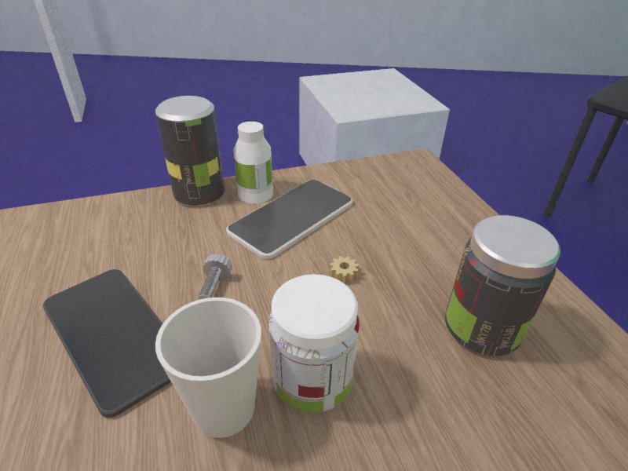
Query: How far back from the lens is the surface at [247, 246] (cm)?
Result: 49.8 cm
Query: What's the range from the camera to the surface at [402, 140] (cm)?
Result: 162.3 cm
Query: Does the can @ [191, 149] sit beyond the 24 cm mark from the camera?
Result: Yes
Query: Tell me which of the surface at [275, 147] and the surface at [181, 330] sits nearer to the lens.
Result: The surface at [181, 330]
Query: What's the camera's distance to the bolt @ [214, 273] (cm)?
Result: 44.3 cm
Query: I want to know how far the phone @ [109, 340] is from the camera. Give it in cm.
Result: 39.1 cm
